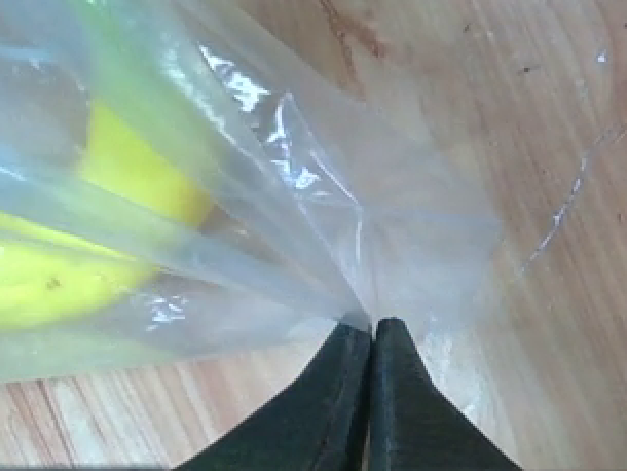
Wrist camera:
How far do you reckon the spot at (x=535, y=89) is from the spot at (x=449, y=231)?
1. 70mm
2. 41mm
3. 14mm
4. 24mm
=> 2.
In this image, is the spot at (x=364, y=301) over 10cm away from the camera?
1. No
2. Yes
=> 2.
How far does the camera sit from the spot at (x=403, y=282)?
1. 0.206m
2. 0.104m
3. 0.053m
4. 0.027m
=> 1.
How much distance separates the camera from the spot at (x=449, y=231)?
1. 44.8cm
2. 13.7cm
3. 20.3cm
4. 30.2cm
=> 3.
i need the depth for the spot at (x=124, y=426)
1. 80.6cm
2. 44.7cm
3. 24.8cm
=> 3.
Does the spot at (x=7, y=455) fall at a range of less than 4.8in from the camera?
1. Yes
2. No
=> 2.
